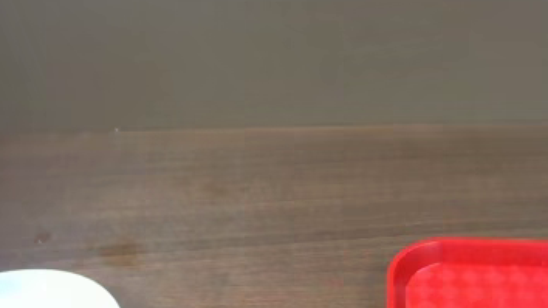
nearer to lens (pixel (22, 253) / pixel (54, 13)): pixel (22, 253)
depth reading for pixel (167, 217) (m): 0.464
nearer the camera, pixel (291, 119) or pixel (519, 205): pixel (519, 205)
